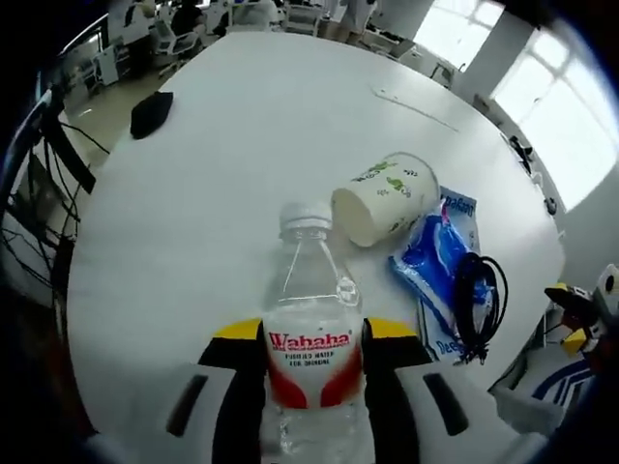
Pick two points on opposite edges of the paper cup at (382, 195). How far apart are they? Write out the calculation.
Physical size ~ 5.3 cm
Endpoints: (367, 171), (404, 227)
Apparent size = sqrt((404 - 367)**2 + (227 - 171)**2) = 67 px
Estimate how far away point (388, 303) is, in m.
0.165
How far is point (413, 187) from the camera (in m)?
0.147
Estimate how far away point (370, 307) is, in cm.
16.0
